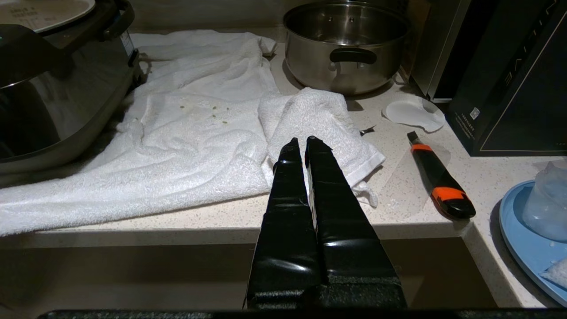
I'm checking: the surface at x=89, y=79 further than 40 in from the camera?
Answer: Nope
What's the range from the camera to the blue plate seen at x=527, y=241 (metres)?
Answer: Maybe 0.348 m.
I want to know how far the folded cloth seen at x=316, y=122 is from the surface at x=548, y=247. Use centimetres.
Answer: I get 32.4 cm.
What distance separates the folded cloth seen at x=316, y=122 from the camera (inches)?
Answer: About 15.8 in.
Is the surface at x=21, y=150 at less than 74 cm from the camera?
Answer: Yep
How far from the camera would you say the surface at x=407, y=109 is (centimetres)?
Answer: The surface at x=407, y=109 sits about 54.2 cm away.
